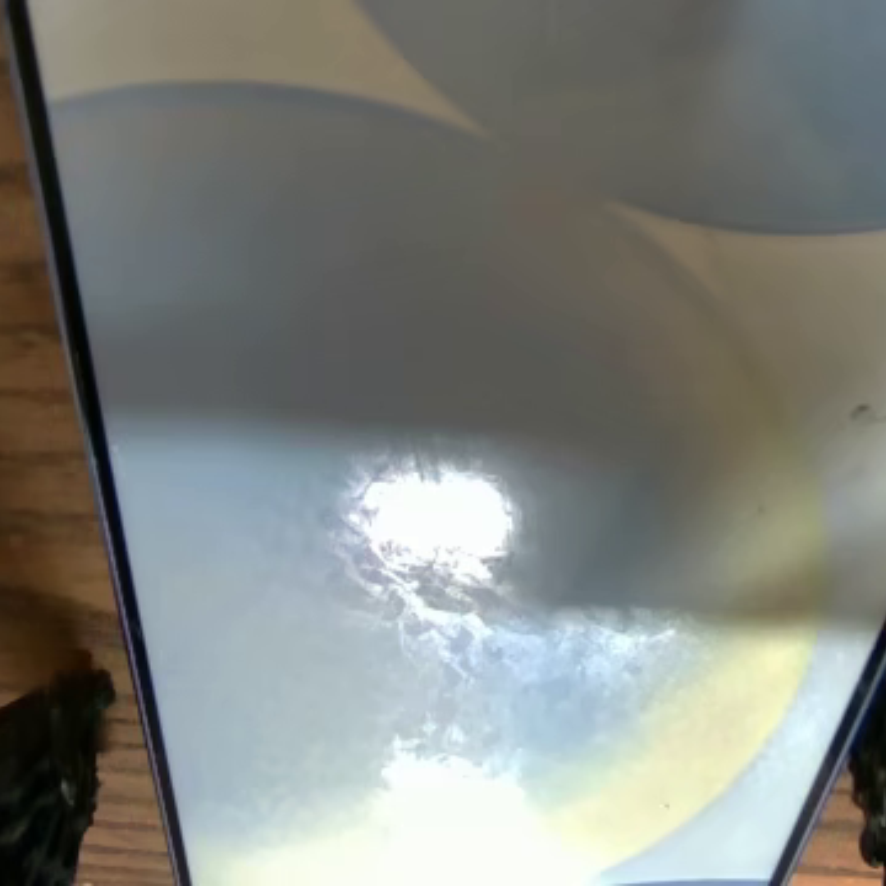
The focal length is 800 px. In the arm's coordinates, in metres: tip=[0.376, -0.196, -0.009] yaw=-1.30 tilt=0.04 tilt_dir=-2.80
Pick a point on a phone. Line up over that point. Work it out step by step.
Phone: pixel (557, 284)
Spot straight below the gripper: (477, 727)
Gap right in the image ≈ 0.006 m
Gap up in the image ≈ 0.058 m
Image right, in the arm's axes = (cos(yaw), sin(yaw)) = (cos(-1.30), sin(-1.30)) = (0.267, -0.964)
Image up, in the arm's axes = (-sin(yaw), cos(yaw)) = (0.964, 0.267)
Move = gap right · image right + gap up · image up = 0.006 · (0.267, -0.964) + 0.058 · (0.964, 0.267) = (0.058, 0.010) m
New position = tip + move = (0.376, -0.196) + (0.058, 0.010) = (0.434, -0.186) m
Distance to move = √(0.058² + 0.010²) = 0.059 m
Lined up to begin with (within 0.02 m)? 0.059 ≥ 0.02, so no
